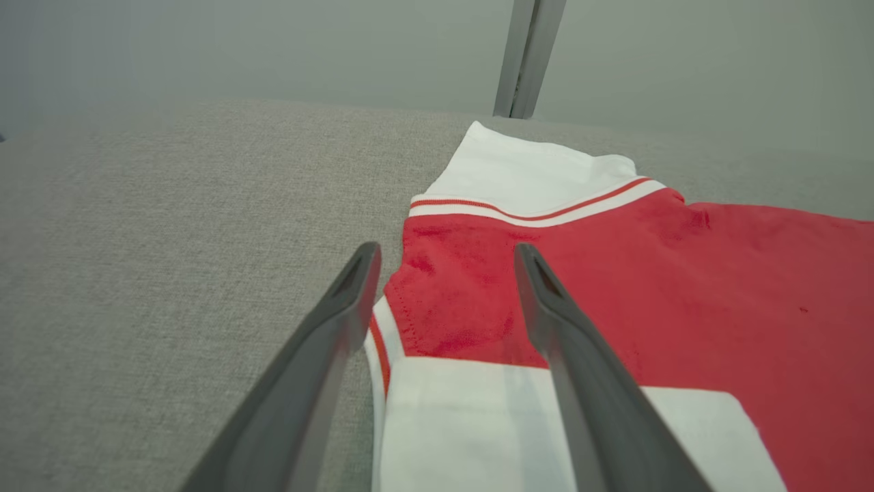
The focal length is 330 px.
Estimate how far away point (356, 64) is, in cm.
54.8
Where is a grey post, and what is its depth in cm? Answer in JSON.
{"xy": [531, 58], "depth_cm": 55.7}
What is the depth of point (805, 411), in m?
0.129
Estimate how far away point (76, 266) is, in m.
0.154
